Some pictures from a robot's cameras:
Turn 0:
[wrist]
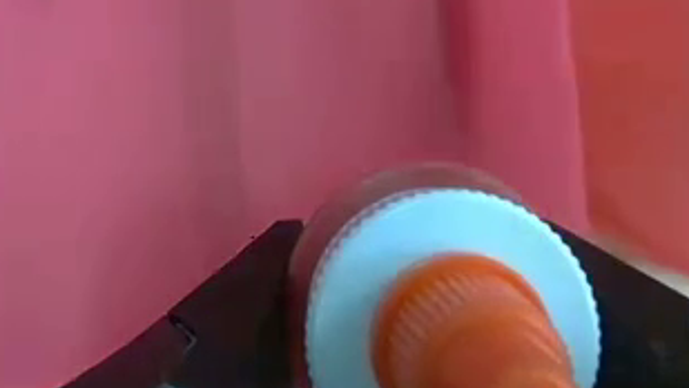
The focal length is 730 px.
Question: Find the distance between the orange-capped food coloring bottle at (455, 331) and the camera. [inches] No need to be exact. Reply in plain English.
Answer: The camera sees the orange-capped food coloring bottle at (455, 331) at a depth of 3 inches.

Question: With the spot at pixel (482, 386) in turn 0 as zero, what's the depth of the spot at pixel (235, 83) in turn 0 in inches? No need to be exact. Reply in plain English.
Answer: Along the optical axis, the spot at pixel (235, 83) in turn 0 is offset behind the spot at pixel (482, 386) in turn 0 by 5 inches.

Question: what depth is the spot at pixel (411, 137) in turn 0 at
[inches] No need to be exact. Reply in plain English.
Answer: By my estimate, the spot at pixel (411, 137) in turn 0 is 7 inches from the camera.

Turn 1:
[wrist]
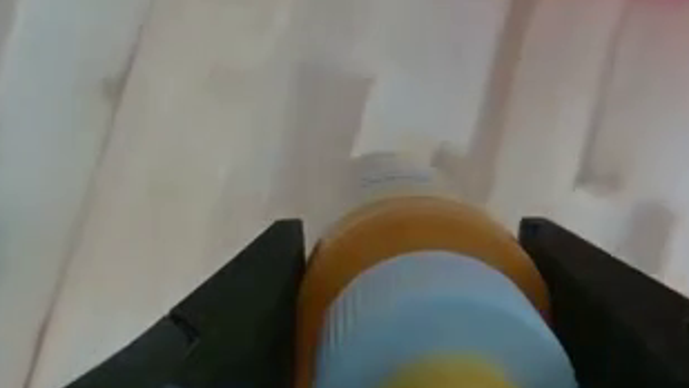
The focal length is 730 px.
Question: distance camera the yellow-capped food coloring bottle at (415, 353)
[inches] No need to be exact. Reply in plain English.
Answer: The z-distance from the camera to the yellow-capped food coloring bottle at (415, 353) is 3 inches.

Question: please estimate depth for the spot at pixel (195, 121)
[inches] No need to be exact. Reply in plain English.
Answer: The distance from the camera to the spot at pixel (195, 121) is 10 inches.

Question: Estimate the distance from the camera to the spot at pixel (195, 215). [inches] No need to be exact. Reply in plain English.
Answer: Along the camera's viewing axis, the spot at pixel (195, 215) is 11 inches out.

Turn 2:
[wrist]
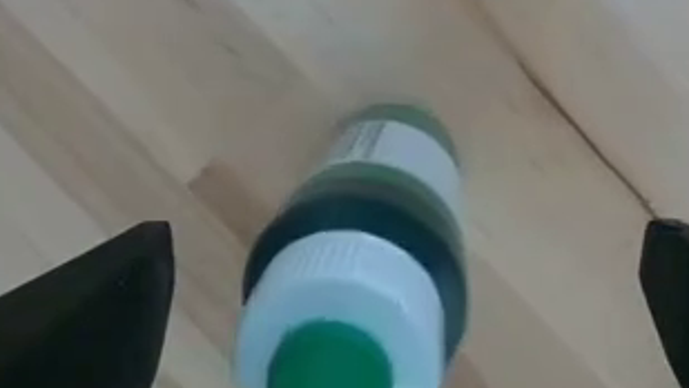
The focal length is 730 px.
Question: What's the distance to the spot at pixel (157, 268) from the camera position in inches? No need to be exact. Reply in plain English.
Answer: Measured from the camera, the spot at pixel (157, 268) is 4 inches away.

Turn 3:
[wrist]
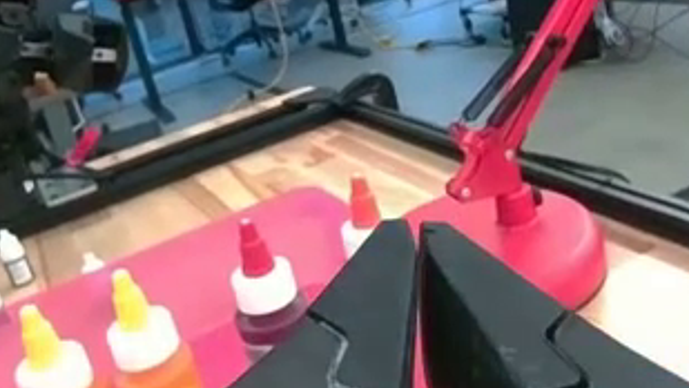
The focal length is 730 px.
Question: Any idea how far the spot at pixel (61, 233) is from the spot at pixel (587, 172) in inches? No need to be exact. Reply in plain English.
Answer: Going straight from the spot at pixel (61, 233) to the spot at pixel (587, 172) covers 19 inches.

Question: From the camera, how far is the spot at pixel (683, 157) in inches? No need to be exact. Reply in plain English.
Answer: The range from the camera to the spot at pixel (683, 157) is 88 inches.

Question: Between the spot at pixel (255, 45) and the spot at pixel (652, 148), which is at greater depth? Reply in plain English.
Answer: Between the spot at pixel (255, 45) and the spot at pixel (652, 148), the more distant from the lens is the spot at pixel (255, 45).

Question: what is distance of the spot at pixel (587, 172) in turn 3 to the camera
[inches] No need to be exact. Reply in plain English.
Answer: Seen from the camera, the spot at pixel (587, 172) in turn 3 lies at a depth of 20 inches.

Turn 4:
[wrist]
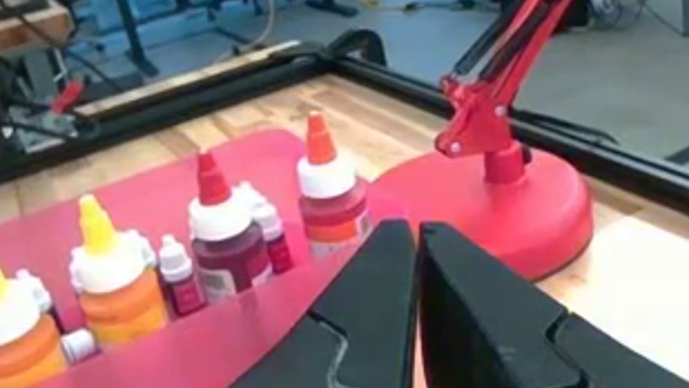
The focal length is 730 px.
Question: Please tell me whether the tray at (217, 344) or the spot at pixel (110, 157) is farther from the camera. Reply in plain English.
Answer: Given the tray at (217, 344) and the spot at pixel (110, 157), the farther one from the lens is the spot at pixel (110, 157).

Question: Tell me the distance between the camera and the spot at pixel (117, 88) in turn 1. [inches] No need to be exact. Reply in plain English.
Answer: The camera sees the spot at pixel (117, 88) in turn 1 at a depth of 10 inches.

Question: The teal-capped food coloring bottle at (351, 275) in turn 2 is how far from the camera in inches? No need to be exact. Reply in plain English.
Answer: The teal-capped food coloring bottle at (351, 275) in turn 2 appears at a camera distance of 4 inches.

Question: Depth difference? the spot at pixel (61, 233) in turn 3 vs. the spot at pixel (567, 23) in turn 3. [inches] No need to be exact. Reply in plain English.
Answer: The depth gap between the spot at pixel (567, 23) in turn 3 and the farther spot at pixel (61, 233) in turn 3 is 10 inches.

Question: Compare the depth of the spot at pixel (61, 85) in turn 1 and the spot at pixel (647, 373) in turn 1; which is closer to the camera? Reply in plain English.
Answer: Of the spot at pixel (61, 85) in turn 1 and the spot at pixel (647, 373) in turn 1, the camera is closer to the spot at pixel (647, 373) in turn 1.

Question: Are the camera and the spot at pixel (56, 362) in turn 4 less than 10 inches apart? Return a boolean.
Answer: false

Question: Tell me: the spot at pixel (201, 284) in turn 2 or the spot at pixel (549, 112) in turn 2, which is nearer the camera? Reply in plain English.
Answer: For the spot at pixel (201, 284) in turn 2 versus the spot at pixel (549, 112) in turn 2, closer to the camera is the spot at pixel (549, 112) in turn 2.

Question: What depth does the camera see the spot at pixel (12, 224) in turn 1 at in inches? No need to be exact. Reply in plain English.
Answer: The z-distance from the camera to the spot at pixel (12, 224) in turn 1 is 10 inches.

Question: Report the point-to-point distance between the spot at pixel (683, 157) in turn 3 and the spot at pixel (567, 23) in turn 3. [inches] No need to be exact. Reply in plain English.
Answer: The actual distance between the spot at pixel (683, 157) in turn 3 and the spot at pixel (567, 23) in turn 3 is close to 79 inches.

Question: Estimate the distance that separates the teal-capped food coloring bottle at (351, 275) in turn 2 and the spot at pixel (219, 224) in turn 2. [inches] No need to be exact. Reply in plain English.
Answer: Measured point to point, the teal-capped food coloring bottle at (351, 275) in turn 2 and the spot at pixel (219, 224) in turn 2 are 4 inches apart.

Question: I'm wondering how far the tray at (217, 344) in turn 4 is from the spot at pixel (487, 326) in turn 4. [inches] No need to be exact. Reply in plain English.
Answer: Going straight from the spot at pixel (487, 326) in turn 4 to the tray at (217, 344) in turn 4 covers 11 inches.

